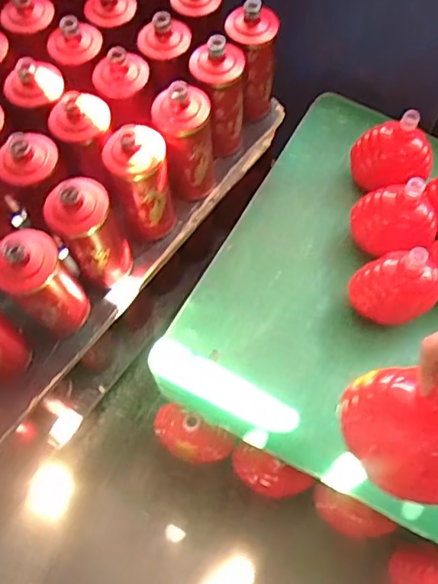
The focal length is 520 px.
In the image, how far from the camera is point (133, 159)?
2.289 feet

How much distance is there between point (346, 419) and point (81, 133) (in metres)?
0.511

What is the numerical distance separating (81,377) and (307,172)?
575 mm

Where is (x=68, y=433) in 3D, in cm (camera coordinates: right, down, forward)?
(-27.5, 25.7, 96.8)

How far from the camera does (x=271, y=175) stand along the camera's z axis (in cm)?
98.0

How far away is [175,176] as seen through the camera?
0.815 metres

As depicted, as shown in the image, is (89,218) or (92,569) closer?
(89,218)

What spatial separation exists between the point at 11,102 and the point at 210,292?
1.340 ft

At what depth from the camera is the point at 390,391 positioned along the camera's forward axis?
45.7 centimetres

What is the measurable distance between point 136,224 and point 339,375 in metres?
0.405

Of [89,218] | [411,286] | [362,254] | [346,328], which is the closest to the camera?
[89,218]

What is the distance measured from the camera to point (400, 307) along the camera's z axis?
79.9 cm

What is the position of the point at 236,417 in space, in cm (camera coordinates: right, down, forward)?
(2.6, 18.8, 78.4)

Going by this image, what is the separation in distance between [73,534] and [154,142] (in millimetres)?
666

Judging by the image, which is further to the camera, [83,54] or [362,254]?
[362,254]

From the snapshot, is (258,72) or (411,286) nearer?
(411,286)

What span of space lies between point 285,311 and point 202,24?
1.652 feet

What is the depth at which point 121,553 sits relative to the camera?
0.892 meters

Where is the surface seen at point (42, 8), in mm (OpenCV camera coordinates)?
(-269, -431, 794)

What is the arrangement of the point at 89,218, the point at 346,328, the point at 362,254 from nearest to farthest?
the point at 89,218
the point at 346,328
the point at 362,254

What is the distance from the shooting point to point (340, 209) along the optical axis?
3.244 ft

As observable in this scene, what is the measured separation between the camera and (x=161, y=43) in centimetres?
78.2

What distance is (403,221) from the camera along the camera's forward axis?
82.0 cm
